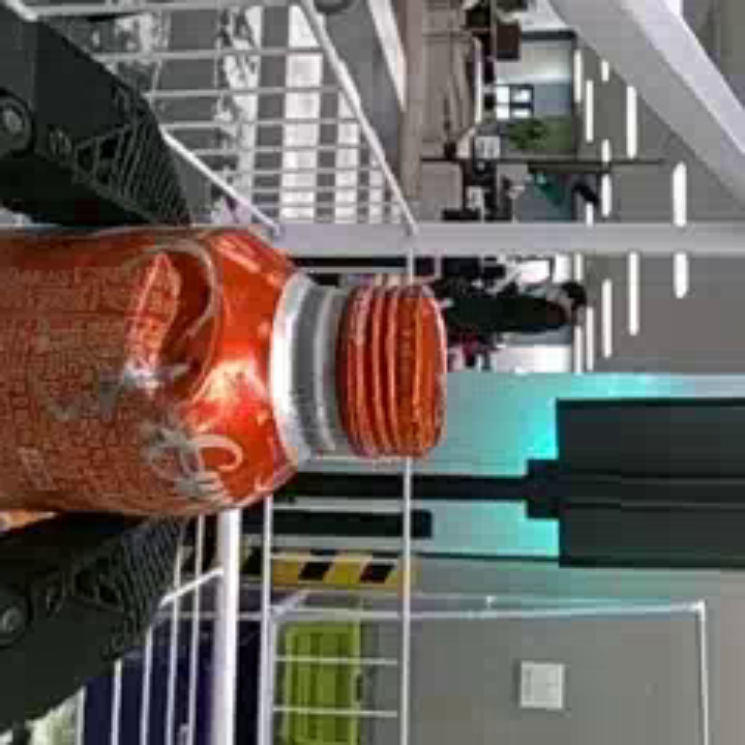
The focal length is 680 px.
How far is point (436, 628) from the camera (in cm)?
194.0
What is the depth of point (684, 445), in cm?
127.4
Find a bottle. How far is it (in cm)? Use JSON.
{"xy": [122, 370], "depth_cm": 12.2}
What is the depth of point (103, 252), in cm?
13.1
